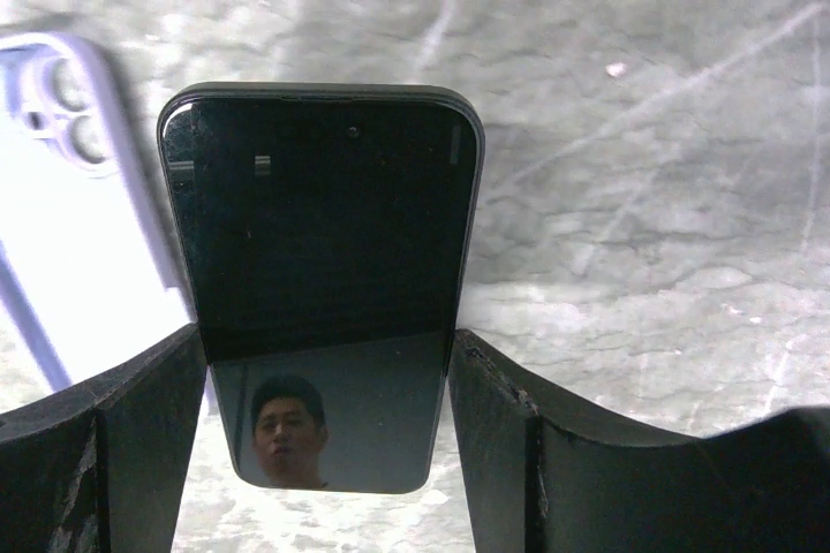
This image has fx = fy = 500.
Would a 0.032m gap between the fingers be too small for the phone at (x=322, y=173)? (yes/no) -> Yes
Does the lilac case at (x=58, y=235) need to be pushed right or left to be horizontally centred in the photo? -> right
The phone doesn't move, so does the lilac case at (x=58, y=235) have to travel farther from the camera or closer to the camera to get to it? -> closer
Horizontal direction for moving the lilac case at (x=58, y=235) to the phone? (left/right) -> right
